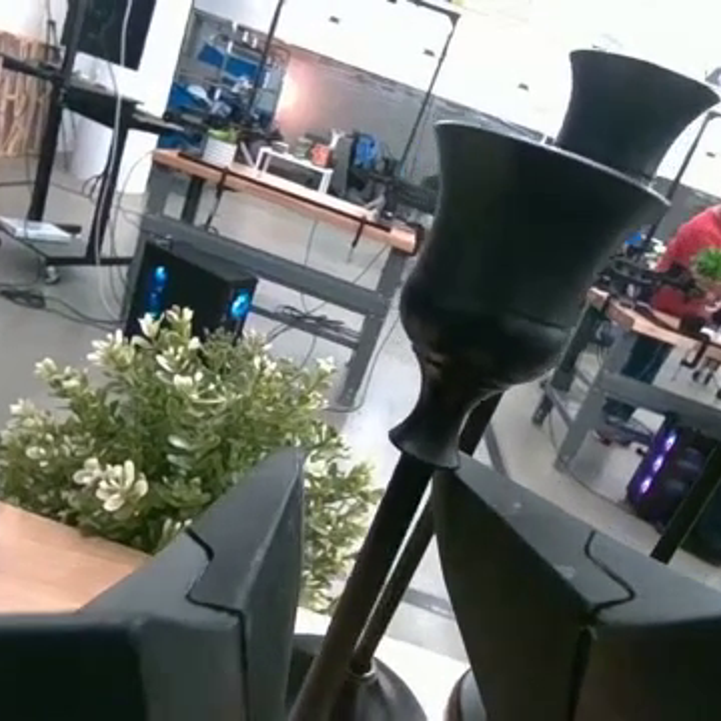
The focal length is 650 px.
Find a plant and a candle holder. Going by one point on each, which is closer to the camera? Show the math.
Plant: at (119, 461), depth ≈ 26.0 cm
Candle holder: at (519, 243), depth ≈ 8.5 cm
Comparison: 8.5 < 26.0
Answer: candle holder
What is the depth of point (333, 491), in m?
0.29
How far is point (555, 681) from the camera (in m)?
0.07
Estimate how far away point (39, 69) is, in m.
3.09
